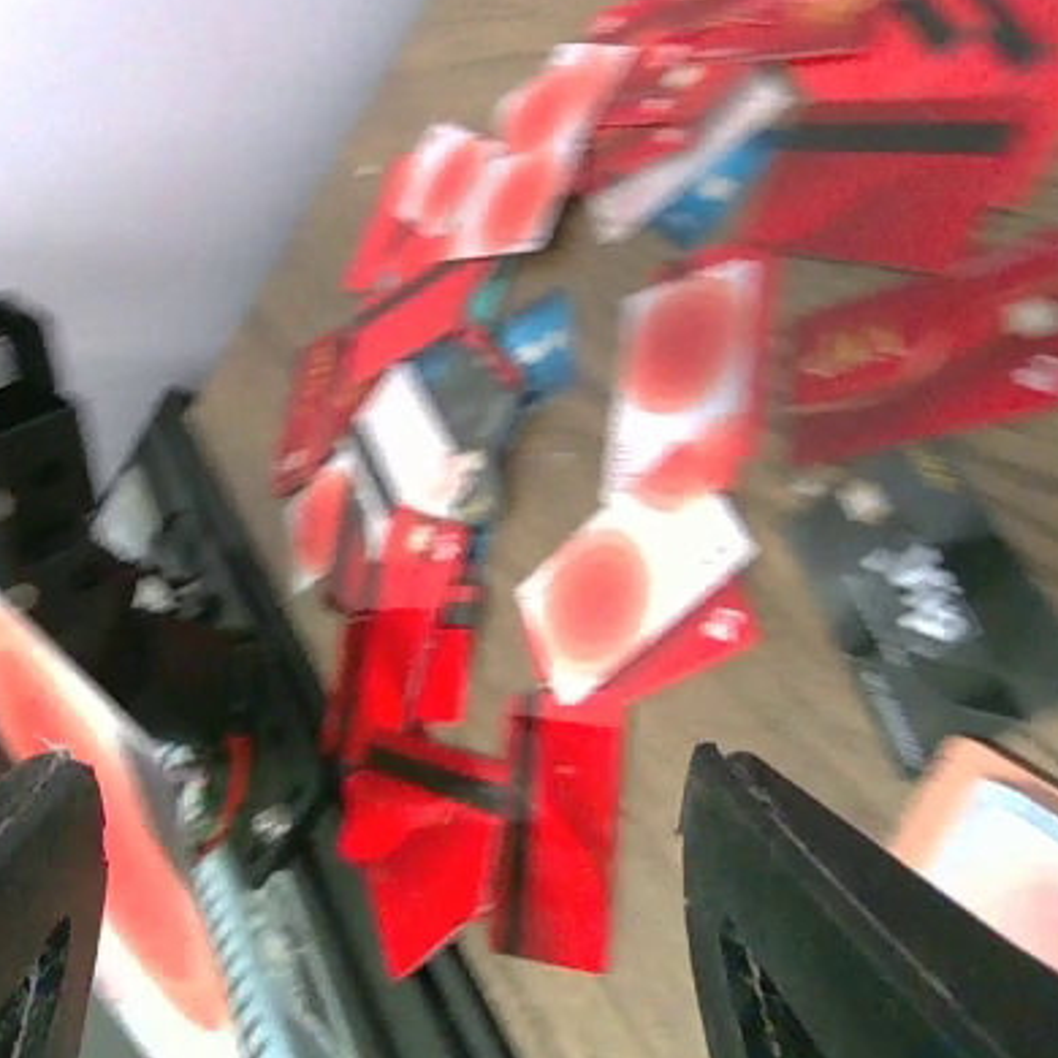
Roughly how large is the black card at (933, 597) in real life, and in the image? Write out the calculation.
Physical size: about 8.3 cm
Edge pixels: (865, 460), (1001, 732)
Size in the image = sqrt((1001 - 865)^2 + (732 - 460)^2) = 304 px
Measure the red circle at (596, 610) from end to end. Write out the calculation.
Physical size: about 4.8 cm
Edge pixels: (596, 530), (596, 663)
Size in the image = 663 - 530 = 133 px
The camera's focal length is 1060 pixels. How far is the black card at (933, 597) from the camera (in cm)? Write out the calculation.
Distance = focal length * physical size / size in the image = 1060 * 8.3 / 304 = 28.9 cm
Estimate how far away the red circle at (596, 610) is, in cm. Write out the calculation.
Distance = focal length * physical size / size in the image = 1060 * 4.8 / 133 = 38.3 cm
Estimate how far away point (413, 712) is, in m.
0.426
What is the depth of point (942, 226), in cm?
31.3
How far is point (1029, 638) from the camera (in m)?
0.256
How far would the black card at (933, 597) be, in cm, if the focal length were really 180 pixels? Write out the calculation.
Distance = focal length * physical size / size in the image = 180 * 8.3 / 304 = 4.9 cm
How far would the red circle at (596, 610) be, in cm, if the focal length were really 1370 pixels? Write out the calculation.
Distance = focal length * physical size / size in the image = 1370 * 4.8 / 133 = 49.4 cm
